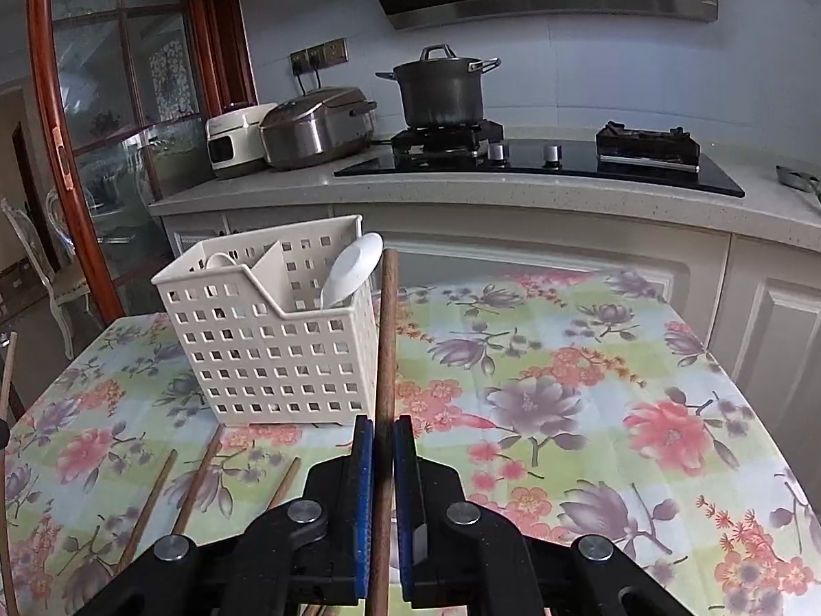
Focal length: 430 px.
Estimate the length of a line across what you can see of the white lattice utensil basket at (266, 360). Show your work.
Actual size ≈ 16.1 cm
Edges: (254, 231), (280, 422)
Size in the image = √((280 - 254)² + (422 - 231)²) = 193 px
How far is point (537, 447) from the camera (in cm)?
28.5
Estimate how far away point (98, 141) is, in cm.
113.3
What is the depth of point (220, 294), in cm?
28.0
